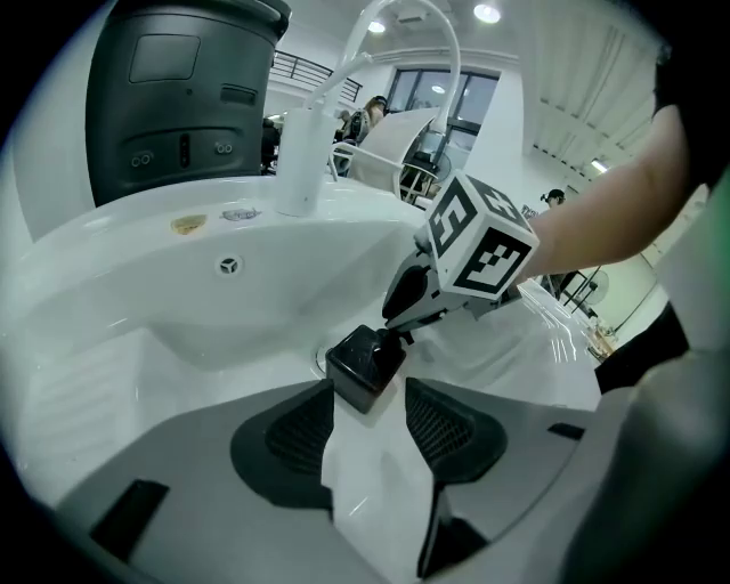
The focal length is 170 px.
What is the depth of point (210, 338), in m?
0.15
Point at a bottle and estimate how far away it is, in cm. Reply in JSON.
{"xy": [366, 361], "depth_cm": 18.8}
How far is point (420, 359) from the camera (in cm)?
27.5
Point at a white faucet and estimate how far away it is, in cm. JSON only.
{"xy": [300, 159], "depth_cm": 14.0}
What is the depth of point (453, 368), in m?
0.27
